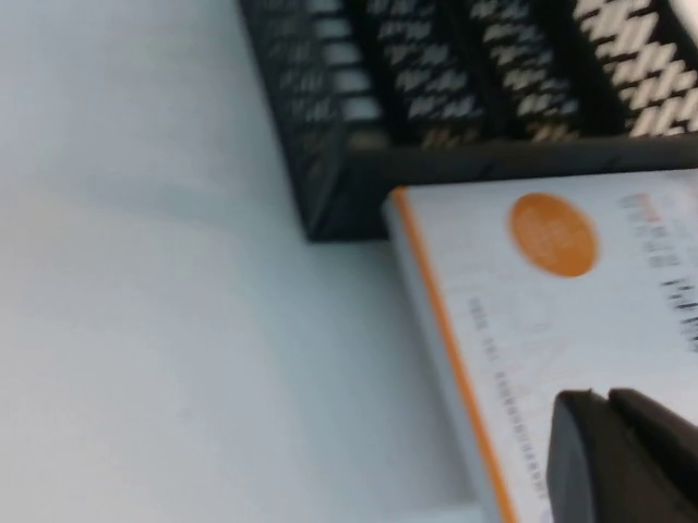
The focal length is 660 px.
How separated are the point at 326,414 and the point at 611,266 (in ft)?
0.536

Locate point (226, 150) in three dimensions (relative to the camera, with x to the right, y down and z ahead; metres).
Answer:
(-0.072, -0.073, 0.399)

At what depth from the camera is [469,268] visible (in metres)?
0.314

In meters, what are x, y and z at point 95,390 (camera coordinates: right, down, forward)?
(-0.117, 0.056, 0.310)

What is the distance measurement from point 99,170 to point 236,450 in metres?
0.173

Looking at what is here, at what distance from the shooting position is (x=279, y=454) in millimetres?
319

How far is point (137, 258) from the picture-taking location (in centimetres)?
34.8

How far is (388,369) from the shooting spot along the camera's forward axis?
0.357 metres

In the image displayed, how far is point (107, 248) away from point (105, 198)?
32 millimetres

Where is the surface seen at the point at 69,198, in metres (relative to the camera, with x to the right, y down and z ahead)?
(-0.147, -0.038, 0.354)

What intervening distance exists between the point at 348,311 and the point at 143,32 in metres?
0.227

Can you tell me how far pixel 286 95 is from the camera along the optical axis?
38.5 cm

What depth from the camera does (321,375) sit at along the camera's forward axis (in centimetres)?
34.5

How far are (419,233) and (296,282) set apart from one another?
0.278ft

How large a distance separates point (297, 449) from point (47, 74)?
0.857 feet

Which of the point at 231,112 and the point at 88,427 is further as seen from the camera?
the point at 231,112

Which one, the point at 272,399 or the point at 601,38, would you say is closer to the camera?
the point at 272,399

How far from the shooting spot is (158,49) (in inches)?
16.65

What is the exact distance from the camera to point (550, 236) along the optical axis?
337 millimetres

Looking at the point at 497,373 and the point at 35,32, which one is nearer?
the point at 497,373

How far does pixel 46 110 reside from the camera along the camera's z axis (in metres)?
0.377
